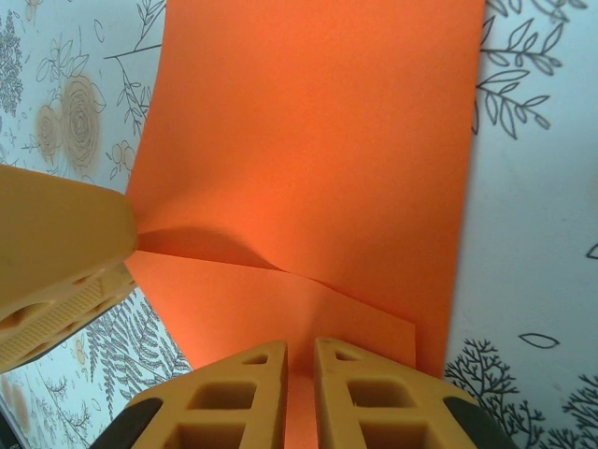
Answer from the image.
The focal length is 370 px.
### camera to the point at (351, 43) distance pls
A rough figure will do.
0.08m.

### how far is the point at (408, 277) from the point at (483, 27) in real life
A rough figure will do.
0.05m.

### Along the viewing direction, how far away is the point at (483, 27)? A rough figure will do.
0.06m.

### For this image, determine the depth of the point at (92, 311). A rough figure will do.
0.12m.

